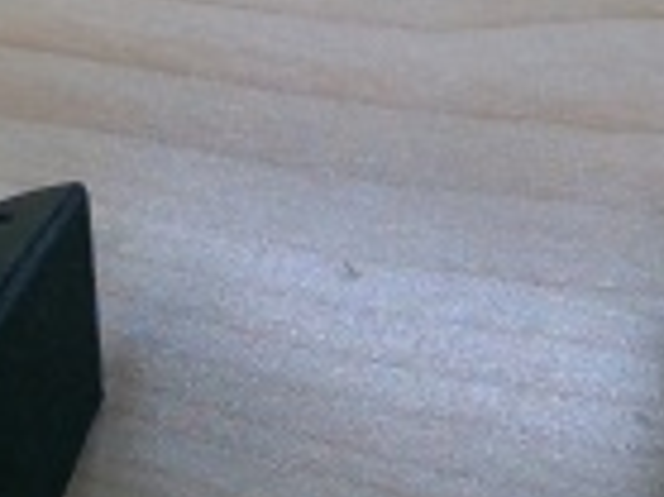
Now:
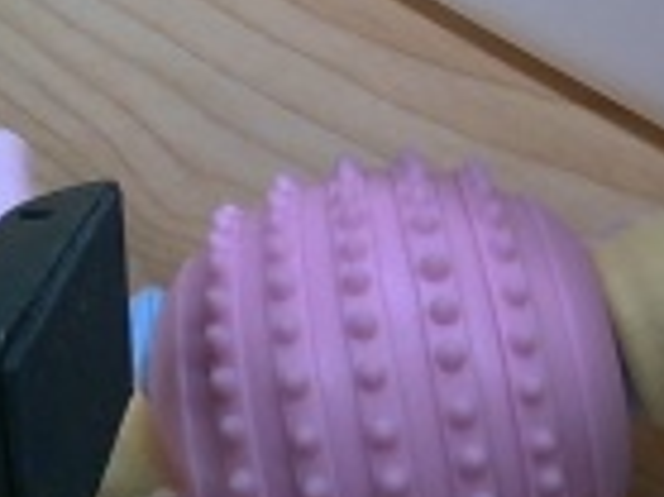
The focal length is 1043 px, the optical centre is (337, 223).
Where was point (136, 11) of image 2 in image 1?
out of view
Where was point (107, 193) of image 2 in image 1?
on the gripper
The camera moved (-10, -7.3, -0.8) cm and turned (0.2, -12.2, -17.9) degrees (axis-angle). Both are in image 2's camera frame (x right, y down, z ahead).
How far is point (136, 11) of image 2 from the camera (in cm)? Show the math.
In image 1: out of view, so can't triangulate
Depth: about 19.1 cm
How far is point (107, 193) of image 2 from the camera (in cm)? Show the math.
In image 1: it moves with the camera, so can't triangulate
Depth: about 9.8 cm
